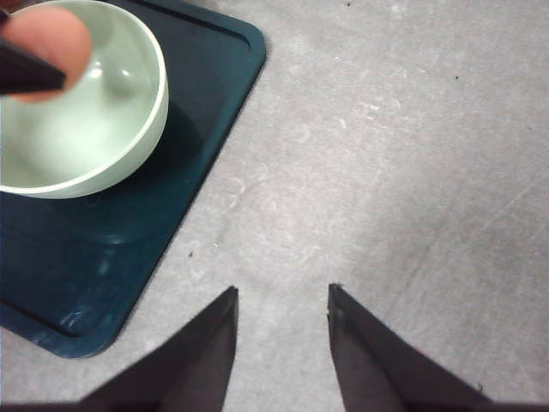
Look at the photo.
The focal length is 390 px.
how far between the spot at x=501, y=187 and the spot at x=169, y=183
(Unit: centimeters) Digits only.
23.1

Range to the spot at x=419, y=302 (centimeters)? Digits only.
24.7

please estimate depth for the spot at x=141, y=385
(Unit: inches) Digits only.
2.8

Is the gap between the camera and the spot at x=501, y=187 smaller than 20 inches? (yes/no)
Yes

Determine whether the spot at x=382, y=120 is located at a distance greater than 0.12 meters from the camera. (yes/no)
Yes

